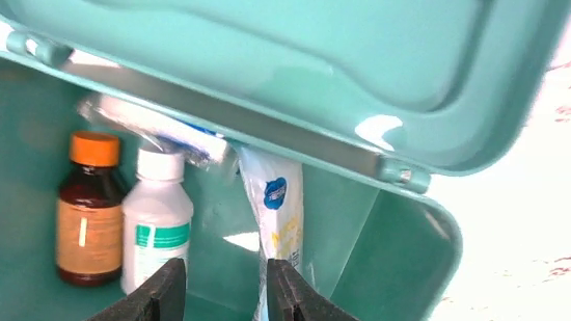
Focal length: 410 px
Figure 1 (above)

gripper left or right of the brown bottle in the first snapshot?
right
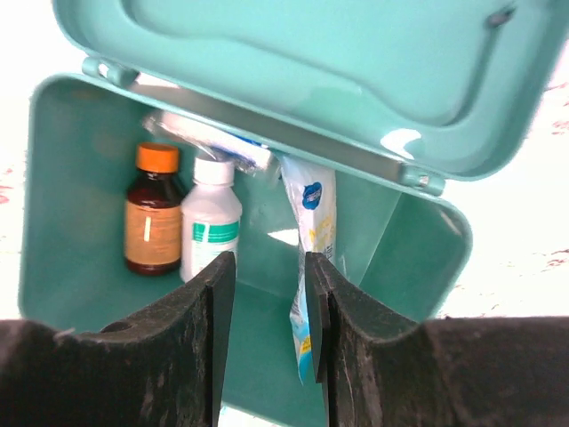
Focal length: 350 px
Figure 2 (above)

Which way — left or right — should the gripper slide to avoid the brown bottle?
right
